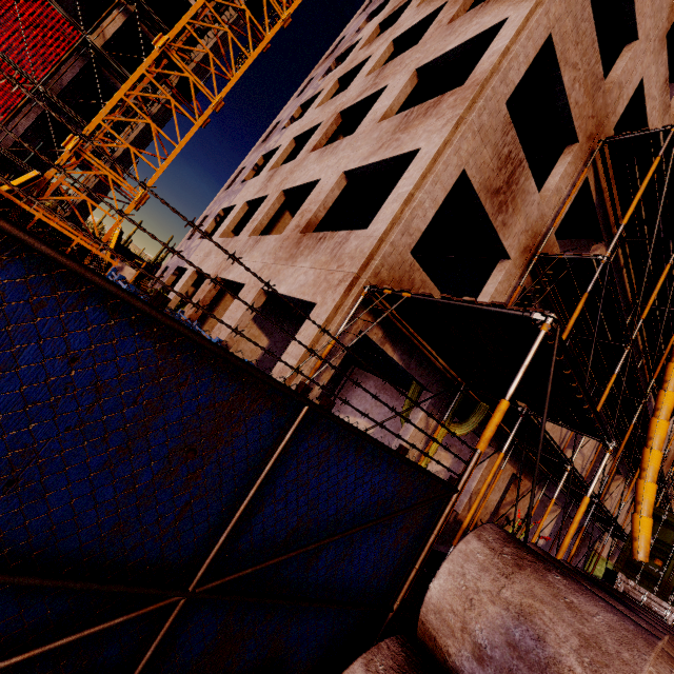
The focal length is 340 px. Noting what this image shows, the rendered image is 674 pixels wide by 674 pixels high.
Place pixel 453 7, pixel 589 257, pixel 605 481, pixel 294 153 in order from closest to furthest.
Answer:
pixel 589 257
pixel 453 7
pixel 605 481
pixel 294 153

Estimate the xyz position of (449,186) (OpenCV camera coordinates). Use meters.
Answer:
(2.26, -3.02, 6.78)

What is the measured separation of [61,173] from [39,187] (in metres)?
14.5

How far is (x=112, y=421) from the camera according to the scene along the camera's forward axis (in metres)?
1.41

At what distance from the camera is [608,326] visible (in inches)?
384

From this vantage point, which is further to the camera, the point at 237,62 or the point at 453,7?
the point at 237,62

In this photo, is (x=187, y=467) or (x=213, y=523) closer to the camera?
(x=187, y=467)

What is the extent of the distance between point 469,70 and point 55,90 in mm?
24323

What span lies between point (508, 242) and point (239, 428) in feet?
28.2

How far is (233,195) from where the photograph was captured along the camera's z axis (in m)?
18.7

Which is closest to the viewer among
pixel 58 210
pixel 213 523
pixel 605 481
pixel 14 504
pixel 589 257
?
pixel 14 504

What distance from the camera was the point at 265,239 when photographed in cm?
1064

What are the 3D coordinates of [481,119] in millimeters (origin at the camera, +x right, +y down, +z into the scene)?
(2956, -4439, 6879)

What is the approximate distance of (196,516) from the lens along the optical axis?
5.63ft

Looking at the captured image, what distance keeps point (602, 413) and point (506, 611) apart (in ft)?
56.5

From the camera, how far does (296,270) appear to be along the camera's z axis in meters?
7.90

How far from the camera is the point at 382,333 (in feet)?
21.8

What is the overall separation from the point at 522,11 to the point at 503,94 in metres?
2.09

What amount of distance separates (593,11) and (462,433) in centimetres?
1315

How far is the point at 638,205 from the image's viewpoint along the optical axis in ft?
34.1

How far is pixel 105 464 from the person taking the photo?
1.43m

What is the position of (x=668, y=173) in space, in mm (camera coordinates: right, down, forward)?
(8346, -4127, 8492)

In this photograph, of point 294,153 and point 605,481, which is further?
point 294,153
